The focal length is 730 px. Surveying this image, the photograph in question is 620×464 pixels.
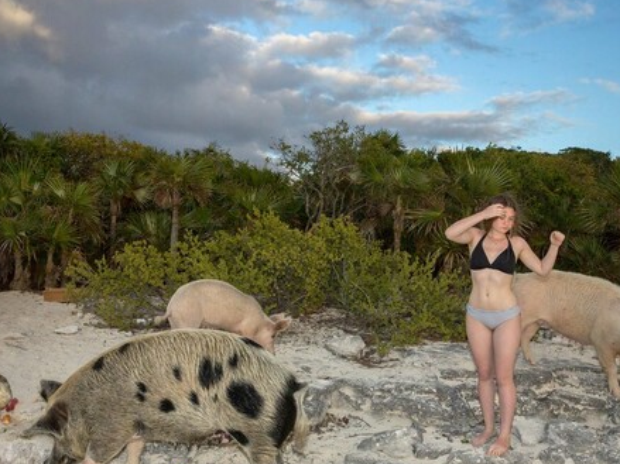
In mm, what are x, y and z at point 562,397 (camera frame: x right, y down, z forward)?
(2873, 1878, 8264)

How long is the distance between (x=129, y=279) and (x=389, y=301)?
13.9ft

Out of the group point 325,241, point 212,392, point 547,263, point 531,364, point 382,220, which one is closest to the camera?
point 212,392

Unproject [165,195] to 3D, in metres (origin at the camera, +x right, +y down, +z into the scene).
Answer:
(-3.56, -0.91, 18.16)

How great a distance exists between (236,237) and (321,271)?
166 centimetres

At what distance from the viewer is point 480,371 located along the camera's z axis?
6.41 meters

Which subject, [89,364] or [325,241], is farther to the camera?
[325,241]

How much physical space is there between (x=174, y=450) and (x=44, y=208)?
1073 centimetres

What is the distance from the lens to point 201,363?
5.31 m

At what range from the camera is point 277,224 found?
500 inches

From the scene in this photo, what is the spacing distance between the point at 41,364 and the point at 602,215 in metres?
14.8

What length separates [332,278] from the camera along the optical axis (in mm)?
12768

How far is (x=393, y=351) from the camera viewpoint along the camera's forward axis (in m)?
10.2

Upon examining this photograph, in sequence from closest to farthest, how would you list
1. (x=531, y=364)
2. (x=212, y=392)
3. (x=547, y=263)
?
(x=212, y=392), (x=547, y=263), (x=531, y=364)

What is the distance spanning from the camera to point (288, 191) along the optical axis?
22154 mm

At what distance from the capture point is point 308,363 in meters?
9.29

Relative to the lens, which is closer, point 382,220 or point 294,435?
point 294,435

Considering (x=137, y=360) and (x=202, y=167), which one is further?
(x=202, y=167)

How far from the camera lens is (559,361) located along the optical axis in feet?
31.0

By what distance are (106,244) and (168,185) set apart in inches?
105

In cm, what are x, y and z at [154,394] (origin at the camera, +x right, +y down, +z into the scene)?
(-114, 119, 536)

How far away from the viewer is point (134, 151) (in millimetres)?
31454

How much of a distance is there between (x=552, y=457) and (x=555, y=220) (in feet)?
50.4
